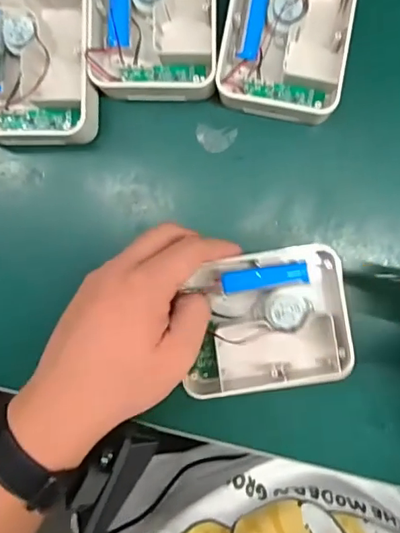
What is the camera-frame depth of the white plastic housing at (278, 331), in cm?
38.5
